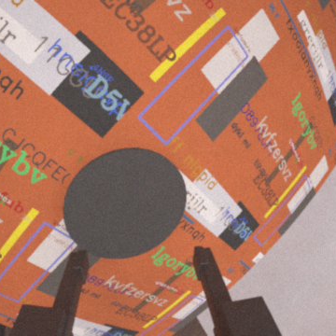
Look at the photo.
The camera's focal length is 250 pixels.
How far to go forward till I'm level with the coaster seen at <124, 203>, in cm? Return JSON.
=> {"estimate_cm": 4.0}
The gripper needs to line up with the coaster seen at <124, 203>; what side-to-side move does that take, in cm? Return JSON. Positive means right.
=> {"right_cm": -1.0}
